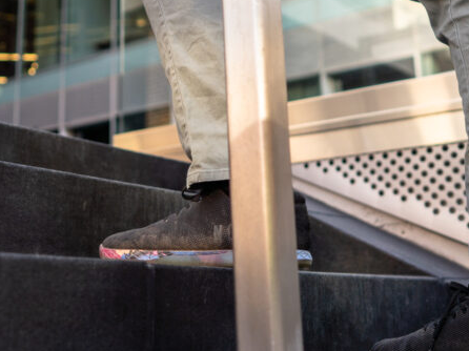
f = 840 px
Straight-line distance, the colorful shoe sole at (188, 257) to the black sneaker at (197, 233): 3 cm.
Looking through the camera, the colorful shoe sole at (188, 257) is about 114 cm away.
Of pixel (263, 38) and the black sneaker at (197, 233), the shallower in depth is pixel (263, 38).
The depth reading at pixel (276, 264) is 85 cm.
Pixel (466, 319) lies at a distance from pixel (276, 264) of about 41 cm.
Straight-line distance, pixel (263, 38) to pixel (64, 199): 54 cm.
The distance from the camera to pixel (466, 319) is 110 cm.
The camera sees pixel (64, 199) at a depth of 133 cm.
